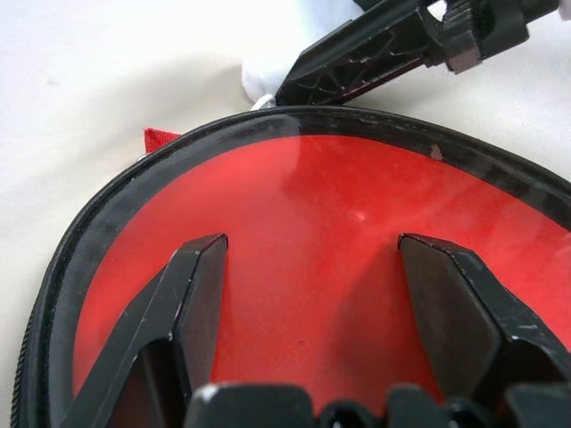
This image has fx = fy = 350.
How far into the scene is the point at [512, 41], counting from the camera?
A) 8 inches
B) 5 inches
B
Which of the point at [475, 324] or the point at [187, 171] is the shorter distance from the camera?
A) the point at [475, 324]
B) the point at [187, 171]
A
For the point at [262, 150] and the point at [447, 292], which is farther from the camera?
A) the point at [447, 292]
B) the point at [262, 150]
B
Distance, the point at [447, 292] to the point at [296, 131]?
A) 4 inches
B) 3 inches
A
